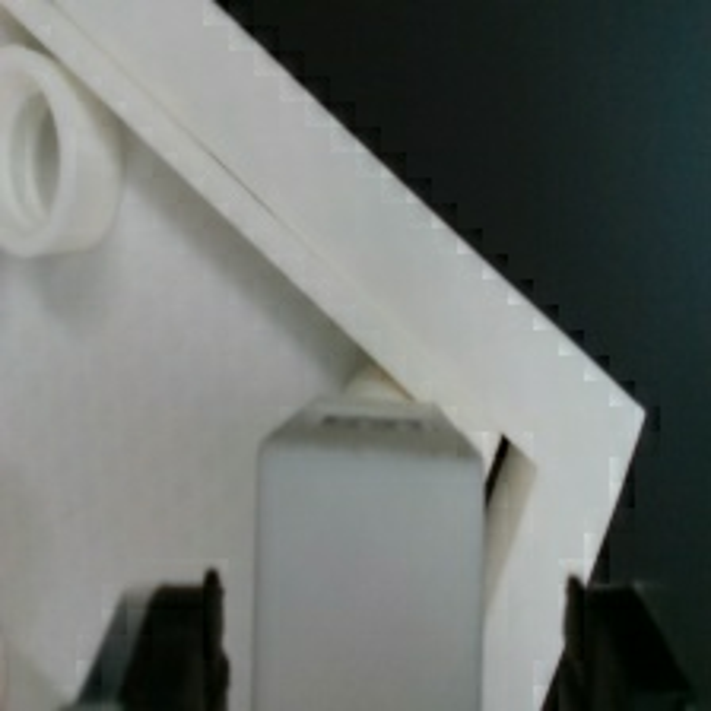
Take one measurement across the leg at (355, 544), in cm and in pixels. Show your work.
Physical size ≈ 2.9 cm
Edges: (258, 544), (480, 544)
Apparent size = 480 - 258 = 222 px
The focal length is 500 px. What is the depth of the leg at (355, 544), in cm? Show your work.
Distance = focal length · physical size / apparent size = 500 · 2.9 / 222 = 6.5 cm
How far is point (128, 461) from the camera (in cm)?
17.0
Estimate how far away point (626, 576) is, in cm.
15.9
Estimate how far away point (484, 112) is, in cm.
15.1
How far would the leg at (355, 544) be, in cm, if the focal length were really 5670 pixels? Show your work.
Distance = focal length · physical size / apparent size = 5670 · 2.9 / 222 = 74.1 cm
